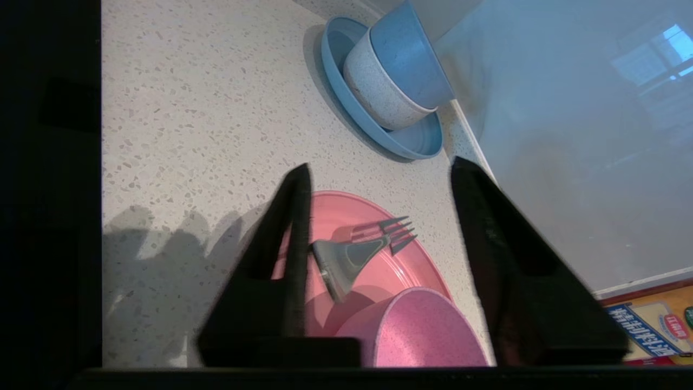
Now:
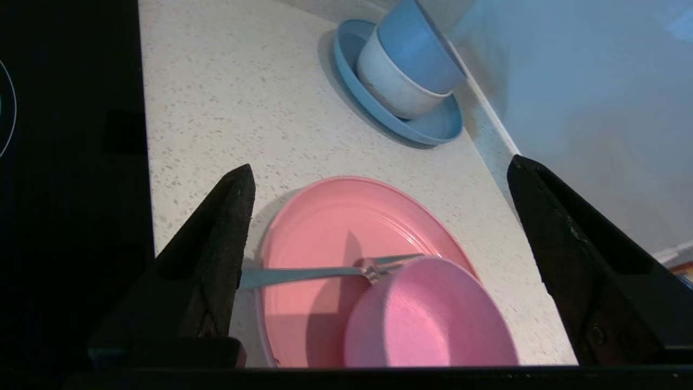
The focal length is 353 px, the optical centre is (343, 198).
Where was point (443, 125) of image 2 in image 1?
[423, 140]
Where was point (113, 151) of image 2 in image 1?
[56, 141]
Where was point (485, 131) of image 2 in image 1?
[462, 149]
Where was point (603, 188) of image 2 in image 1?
[568, 218]
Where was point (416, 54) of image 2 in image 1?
[409, 65]
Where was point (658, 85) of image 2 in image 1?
[628, 126]
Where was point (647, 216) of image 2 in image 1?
[606, 250]
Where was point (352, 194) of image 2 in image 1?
[334, 209]
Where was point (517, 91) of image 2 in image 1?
[496, 113]
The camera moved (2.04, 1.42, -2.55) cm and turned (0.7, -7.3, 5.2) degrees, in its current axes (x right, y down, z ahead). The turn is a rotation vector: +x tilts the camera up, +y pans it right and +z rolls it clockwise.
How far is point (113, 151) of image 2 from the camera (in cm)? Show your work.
In image 1: (56, 141)
Lens distortion: small
With the camera's turn undone = (56, 141) rotated by (-0.7, 7.3, -5.2) degrees = (121, 172)
Disparity in y = 172 - 151 = 21 px
Pixels from centre = 172 - 198 = -26 px
Depth = (focal length × move down - pixels from centre × move ahead) / disparity = (353 × 1.42 - (-26) × (-2.55)) / 21 = (501.26 - 66.3) / 21 = 434.96 / 21 = 20.7 cm
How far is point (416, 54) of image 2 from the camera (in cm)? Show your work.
In image 1: (409, 65)
Lens distortion: small
With the camera's turn undone = (409, 65) rotated by (-0.7, 7.3, -5.2) degrees = (444, 58)
Disparity in x = 444 - 416 = 28 px
Pixels from centre = 444 - 343 = 101 px
Depth = (focal length × move right - pixels from centre × move ahead) / disparity = (353 × 2.04 - 101 × (-2.55)) / 28 = (720.12 - (-257.55)) / 28 = 977.67 / 28 = 34.9 cm
